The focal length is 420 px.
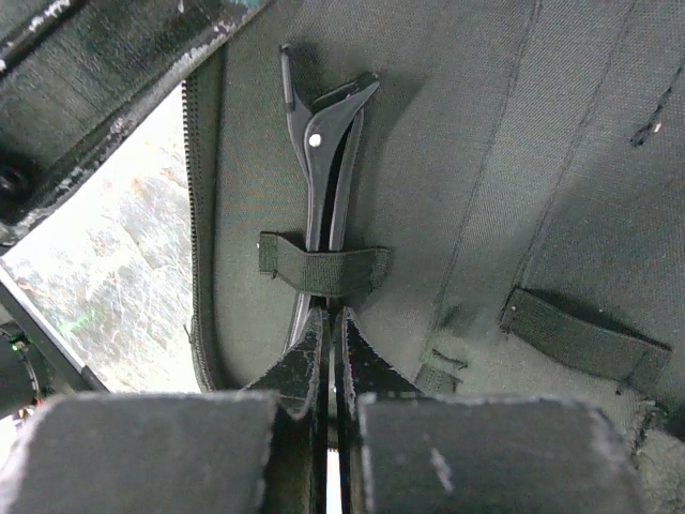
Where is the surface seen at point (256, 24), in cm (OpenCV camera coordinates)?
(-2.4, -6.8, 12.0)

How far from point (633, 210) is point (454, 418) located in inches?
4.16

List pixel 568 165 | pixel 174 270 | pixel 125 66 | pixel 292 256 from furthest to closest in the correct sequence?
pixel 174 270, pixel 292 256, pixel 568 165, pixel 125 66

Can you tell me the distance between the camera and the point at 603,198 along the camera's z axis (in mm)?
112

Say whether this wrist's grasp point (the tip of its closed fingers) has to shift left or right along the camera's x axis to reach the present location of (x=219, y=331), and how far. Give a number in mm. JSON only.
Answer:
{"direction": "left", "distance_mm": 47}

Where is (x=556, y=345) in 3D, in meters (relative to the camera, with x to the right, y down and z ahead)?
(0.066, 0.027, 0.127)

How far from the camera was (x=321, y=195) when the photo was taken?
131 mm

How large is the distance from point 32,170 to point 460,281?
4.77 inches

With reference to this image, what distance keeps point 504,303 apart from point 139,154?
0.608 ft

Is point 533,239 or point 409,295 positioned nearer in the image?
point 533,239

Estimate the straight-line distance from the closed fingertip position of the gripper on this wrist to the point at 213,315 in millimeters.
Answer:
51

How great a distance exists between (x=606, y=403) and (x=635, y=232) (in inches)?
2.11

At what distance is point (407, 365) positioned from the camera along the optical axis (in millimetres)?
160

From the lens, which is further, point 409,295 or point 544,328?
point 409,295

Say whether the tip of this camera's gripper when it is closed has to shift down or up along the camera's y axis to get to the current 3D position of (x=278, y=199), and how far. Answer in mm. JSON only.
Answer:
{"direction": "up", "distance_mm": 41}

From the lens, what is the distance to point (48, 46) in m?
0.083

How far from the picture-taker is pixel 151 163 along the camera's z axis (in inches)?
8.23

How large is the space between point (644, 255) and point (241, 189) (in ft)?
0.403

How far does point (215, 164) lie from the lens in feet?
0.466

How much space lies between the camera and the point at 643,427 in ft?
0.407

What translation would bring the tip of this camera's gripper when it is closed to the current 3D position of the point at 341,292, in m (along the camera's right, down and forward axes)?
(0.002, -0.009, -0.010)

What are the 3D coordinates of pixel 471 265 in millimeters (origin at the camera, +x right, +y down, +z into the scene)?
(42, 2, 135)

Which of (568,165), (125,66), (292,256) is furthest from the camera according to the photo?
(292,256)

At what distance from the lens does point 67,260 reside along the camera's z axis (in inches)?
10.73

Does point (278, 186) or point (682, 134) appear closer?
point (682, 134)

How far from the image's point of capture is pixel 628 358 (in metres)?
0.119

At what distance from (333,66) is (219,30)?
0.130 feet
